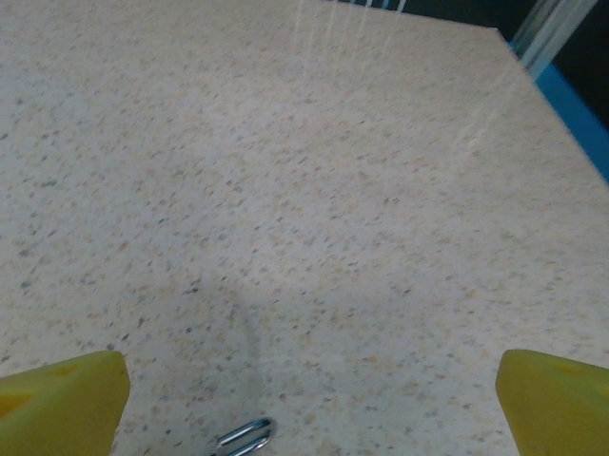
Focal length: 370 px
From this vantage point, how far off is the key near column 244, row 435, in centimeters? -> The camera is 15.0 centimeters from the key near column 244, row 435.
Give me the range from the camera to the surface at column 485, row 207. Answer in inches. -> 10.1 inches from the camera.
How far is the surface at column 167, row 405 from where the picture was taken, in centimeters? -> Around 15.1 centimeters.
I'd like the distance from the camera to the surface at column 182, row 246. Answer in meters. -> About 0.194 meters.
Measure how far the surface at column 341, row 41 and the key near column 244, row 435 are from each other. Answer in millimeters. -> They're about 338 millimeters apart.
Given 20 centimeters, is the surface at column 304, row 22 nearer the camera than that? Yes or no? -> no
